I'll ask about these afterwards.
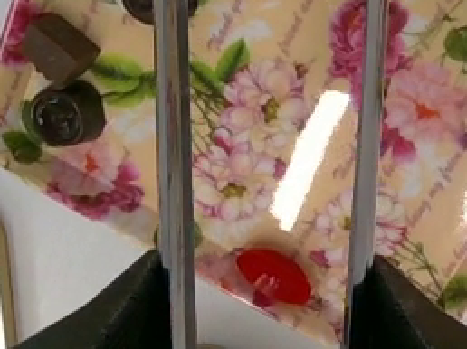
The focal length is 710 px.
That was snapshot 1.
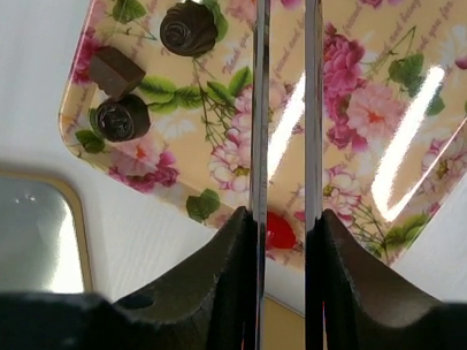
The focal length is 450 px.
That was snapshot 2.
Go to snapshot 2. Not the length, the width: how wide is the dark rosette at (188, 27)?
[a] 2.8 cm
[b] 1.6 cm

[a] 2.8 cm

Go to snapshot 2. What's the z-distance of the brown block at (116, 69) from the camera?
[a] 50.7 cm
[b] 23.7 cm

[b] 23.7 cm

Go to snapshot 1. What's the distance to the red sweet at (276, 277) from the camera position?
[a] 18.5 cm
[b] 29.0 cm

[b] 29.0 cm

